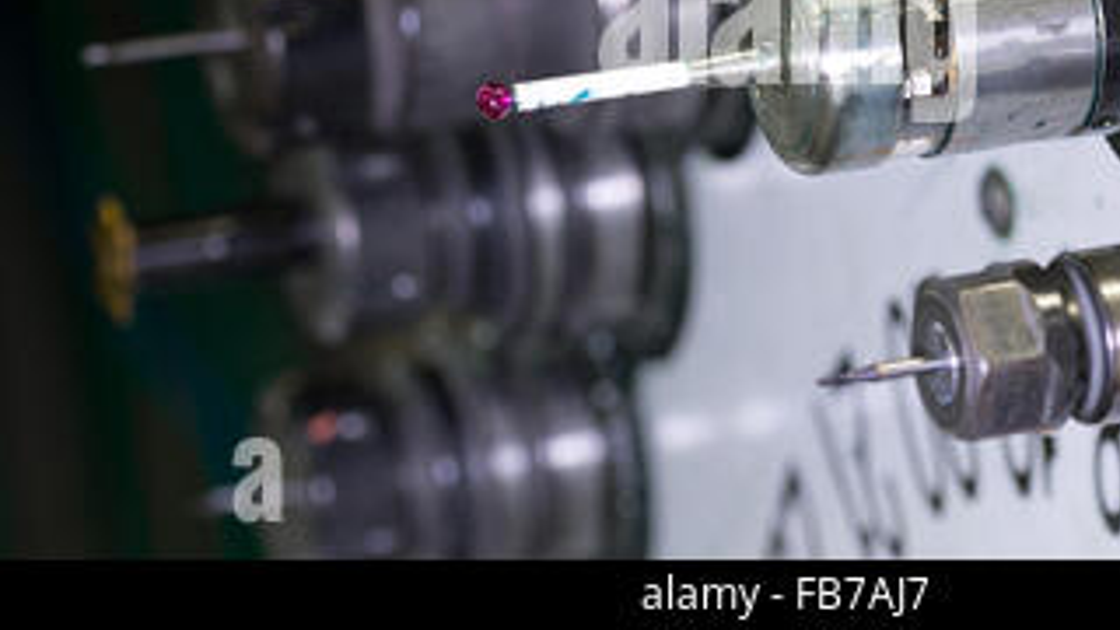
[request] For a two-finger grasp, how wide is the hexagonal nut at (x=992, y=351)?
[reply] 2.6 centimeters
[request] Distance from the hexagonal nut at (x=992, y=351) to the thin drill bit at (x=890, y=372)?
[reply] 2.0 centimeters
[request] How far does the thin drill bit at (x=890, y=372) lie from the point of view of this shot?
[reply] 55.4 centimeters
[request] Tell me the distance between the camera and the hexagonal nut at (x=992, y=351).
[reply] 54.3 centimeters
